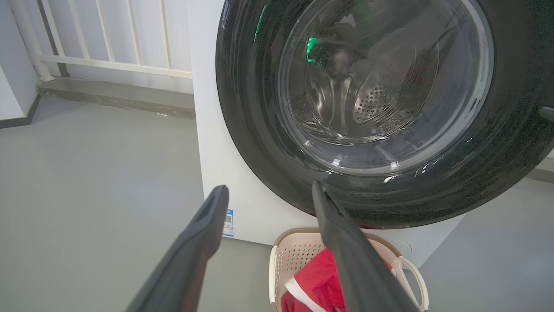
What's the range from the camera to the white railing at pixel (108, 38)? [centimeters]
100.3

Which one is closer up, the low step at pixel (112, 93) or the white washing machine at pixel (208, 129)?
white washing machine

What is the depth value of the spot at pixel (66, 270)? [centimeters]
43.8

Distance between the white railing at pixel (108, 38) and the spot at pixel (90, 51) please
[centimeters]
16.3

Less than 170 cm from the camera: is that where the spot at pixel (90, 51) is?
yes

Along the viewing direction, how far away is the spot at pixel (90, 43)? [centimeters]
103.6

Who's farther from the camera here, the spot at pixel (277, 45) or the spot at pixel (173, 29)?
spot at pixel (173, 29)

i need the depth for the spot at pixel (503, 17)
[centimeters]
23.4

